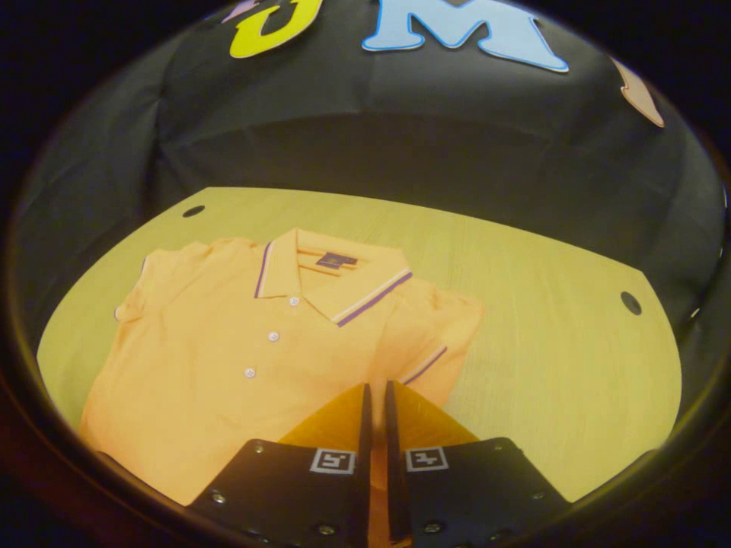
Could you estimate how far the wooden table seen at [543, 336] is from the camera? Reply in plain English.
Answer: The camera sees the wooden table seen at [543, 336] at a depth of 7.1 inches.
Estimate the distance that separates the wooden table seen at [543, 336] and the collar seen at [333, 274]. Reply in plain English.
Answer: In the real scene, the wooden table seen at [543, 336] and the collar seen at [333, 274] are separated by 8.9 inches, point to point.
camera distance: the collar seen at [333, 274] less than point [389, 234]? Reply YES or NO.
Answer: YES
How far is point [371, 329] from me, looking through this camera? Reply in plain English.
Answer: Along the camera's viewing axis, point [371, 329] is 8.1 inches out.
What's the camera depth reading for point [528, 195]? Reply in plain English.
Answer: From the look of it, point [528, 195] is 12.7 inches from the camera.
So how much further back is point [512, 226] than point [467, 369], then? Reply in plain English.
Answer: The difference in camera distance, point [512, 226] minus point [467, 369], is 8.1 inches.
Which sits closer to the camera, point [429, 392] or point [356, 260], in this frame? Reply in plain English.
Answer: Comparing point [429, 392] with point [356, 260], the nearer to the camera is point [429, 392].
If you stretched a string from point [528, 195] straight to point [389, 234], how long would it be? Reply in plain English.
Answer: Point [389, 234] lies at a distance from point [528, 195] of about 10.3 inches.
